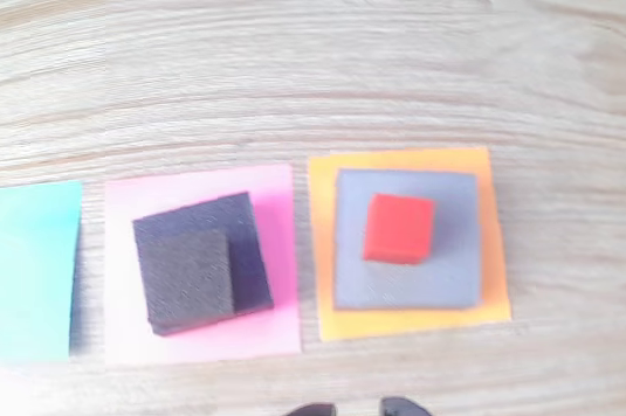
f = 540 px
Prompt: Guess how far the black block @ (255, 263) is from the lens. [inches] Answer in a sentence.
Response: Along the camera's viewing axis, the black block @ (255, 263) is 11.2 inches out.

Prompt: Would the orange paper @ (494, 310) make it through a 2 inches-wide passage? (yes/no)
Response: no

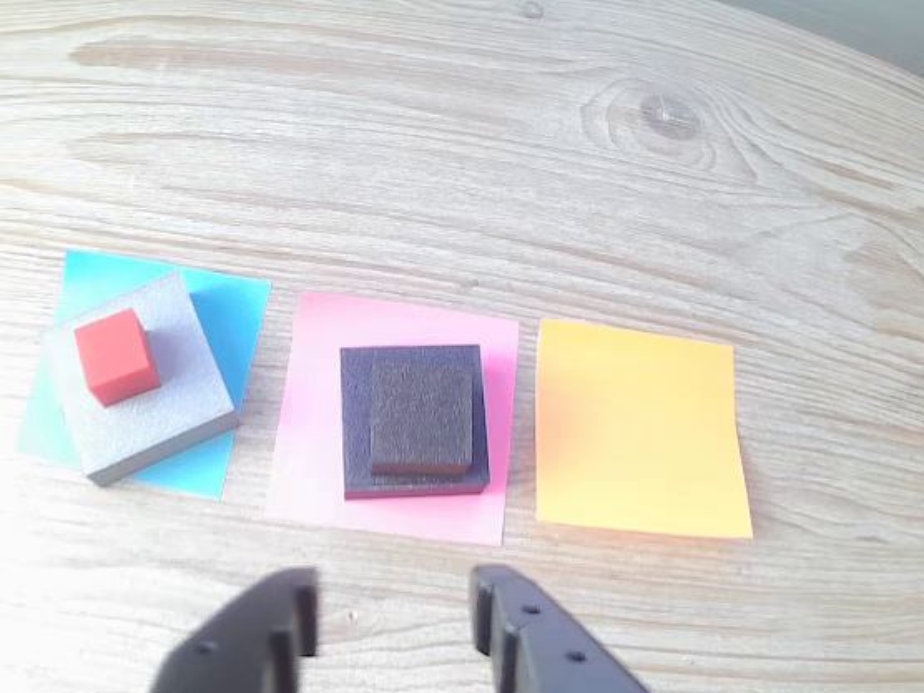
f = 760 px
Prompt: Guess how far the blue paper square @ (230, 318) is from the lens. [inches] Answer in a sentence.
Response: Along the camera's viewing axis, the blue paper square @ (230, 318) is 14.2 inches out.

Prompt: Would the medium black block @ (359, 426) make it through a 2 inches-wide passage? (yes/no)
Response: no

